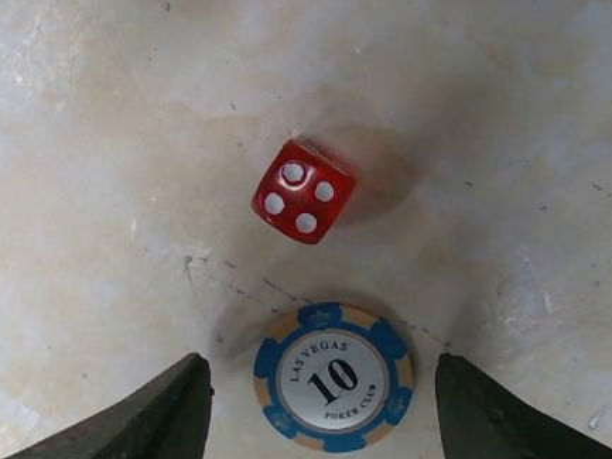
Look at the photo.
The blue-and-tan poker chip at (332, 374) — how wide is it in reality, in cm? approximately 4.0 centimeters
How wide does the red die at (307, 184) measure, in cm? approximately 1.7 centimeters
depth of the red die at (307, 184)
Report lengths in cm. approximately 12.8 centimeters
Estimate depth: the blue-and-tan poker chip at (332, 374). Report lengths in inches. approximately 6.0 inches
